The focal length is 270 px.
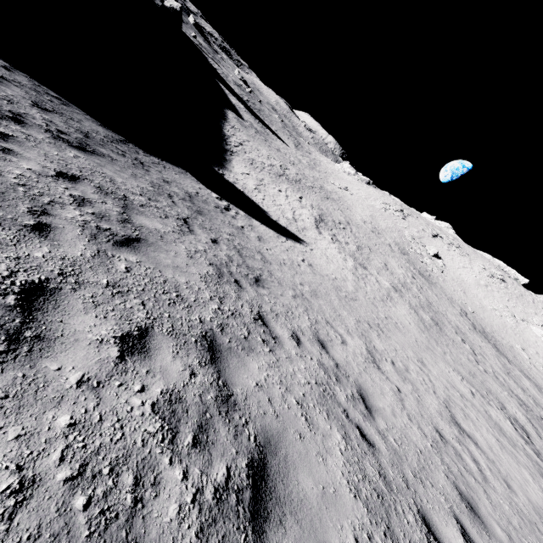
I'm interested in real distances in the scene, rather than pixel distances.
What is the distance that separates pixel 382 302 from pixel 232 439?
17.4 metres

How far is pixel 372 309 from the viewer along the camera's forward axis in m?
15.7

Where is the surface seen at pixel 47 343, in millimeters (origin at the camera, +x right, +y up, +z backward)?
(-1949, -623, -2357)

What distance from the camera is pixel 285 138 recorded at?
63.7 m

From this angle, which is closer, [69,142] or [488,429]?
[69,142]

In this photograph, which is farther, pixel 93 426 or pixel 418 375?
pixel 418 375

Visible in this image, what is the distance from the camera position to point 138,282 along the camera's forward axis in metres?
4.03

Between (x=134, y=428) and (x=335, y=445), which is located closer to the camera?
(x=134, y=428)

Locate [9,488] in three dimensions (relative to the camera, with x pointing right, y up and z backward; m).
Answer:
(-1.48, -1.23, -1.54)

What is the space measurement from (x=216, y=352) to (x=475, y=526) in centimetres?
541

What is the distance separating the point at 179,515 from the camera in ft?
6.53

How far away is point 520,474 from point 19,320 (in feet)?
42.1

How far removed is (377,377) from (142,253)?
7.00 m

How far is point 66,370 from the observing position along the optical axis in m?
2.28

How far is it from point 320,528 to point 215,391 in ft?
5.54

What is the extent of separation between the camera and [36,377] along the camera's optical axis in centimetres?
209

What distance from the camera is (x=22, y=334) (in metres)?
2.27

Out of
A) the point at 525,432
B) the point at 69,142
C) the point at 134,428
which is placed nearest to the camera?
the point at 134,428

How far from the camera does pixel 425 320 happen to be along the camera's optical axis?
20531 millimetres

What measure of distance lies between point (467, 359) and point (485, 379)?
5.43 ft

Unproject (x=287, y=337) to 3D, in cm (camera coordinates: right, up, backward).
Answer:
(36, -150, -621)

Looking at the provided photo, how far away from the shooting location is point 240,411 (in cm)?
328

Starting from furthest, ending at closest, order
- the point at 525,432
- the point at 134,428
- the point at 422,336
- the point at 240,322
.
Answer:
1. the point at 422,336
2. the point at 525,432
3. the point at 240,322
4. the point at 134,428
